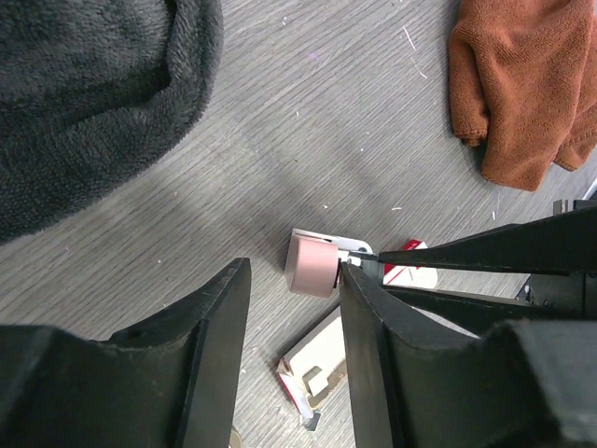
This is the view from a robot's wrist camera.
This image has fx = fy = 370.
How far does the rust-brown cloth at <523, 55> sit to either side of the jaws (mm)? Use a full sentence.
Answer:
Relative to the jaws, the side-to-side position of the rust-brown cloth at <523, 55> is 154mm right.
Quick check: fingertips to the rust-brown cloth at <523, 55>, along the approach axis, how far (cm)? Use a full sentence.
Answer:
In the pointing direction, the distance still to close between the jaws and the rust-brown cloth at <523, 55> is 16.4cm.
